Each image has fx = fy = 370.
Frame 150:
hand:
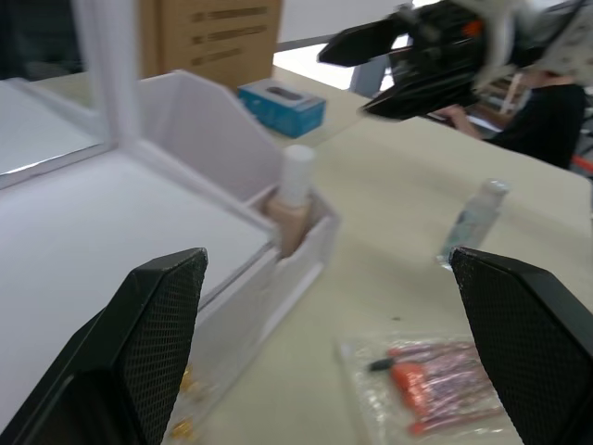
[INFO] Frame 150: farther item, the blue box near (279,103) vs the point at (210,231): the blue box near (279,103)
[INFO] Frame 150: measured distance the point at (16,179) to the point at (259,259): 5.2 inches
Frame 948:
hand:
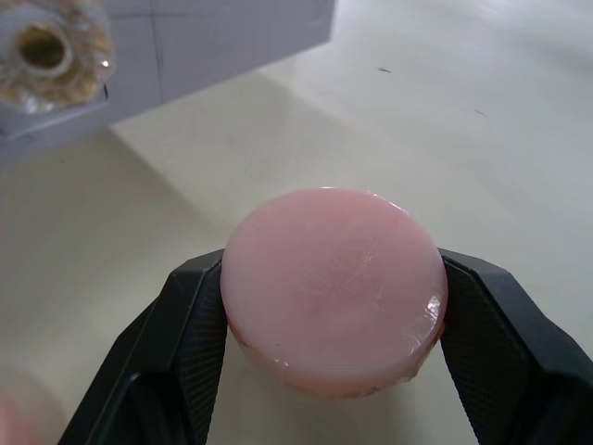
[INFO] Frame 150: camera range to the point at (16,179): 7.4 inches
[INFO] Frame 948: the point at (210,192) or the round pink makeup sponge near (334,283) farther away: the point at (210,192)
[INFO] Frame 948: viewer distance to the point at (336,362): 2.8 inches
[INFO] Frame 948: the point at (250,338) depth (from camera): 3.0 inches
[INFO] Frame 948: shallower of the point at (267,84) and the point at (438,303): the point at (438,303)
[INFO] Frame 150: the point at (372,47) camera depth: 11.8 inches
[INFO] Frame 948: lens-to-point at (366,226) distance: 3.6 inches
